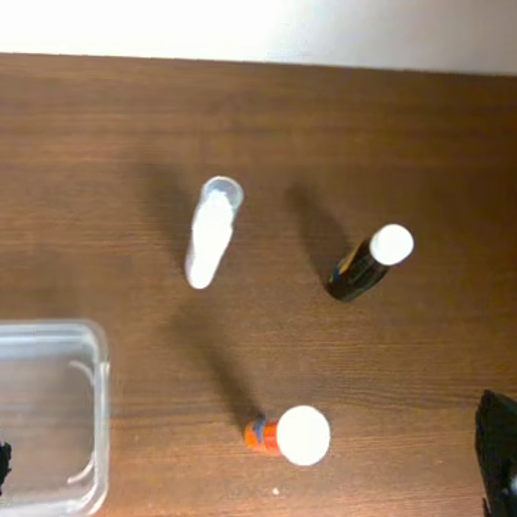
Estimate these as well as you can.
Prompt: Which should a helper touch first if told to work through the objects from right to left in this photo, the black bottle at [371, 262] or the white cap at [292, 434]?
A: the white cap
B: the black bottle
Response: B

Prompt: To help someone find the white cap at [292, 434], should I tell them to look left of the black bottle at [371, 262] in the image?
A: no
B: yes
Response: B

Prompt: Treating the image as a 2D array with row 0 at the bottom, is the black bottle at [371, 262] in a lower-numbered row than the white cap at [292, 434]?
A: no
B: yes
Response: A

